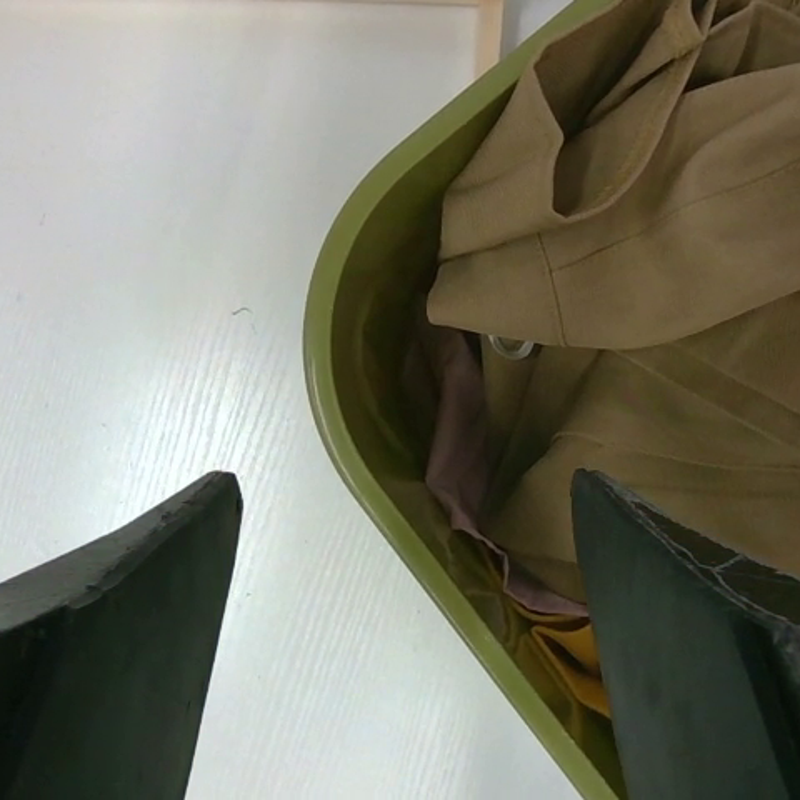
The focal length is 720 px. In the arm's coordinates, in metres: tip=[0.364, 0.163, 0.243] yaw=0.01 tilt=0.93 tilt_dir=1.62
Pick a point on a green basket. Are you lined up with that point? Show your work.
Green basket: at (375, 265)
Going straight down, the gripper lands at: (426, 456)
Offset right in the picture ≈ -0.014 m
Offset up in the picture ≈ 0.065 m
Picture right, in the arm's axes = (cos(yaw), sin(yaw)) = (cos(0.01), sin(0.01)) = (1.000, 0.010)
Picture up, in the arm's axes = (-sin(yaw), cos(yaw)) = (-0.010, 1.000)
Move = offset right · picture right + offset up · picture up = -0.014 · (1.000, 0.010) + 0.065 · (-0.010, 1.000) = (-0.015, 0.065) m
Target = tip + move = (0.364, 0.163) + (-0.015, 0.065) = (0.349, 0.228) m
Length of the move = √((-0.015)² + 0.065²) = 0.067 m
Lined up (within 0.02 m)? 0.067 ≥ 0.02, so no
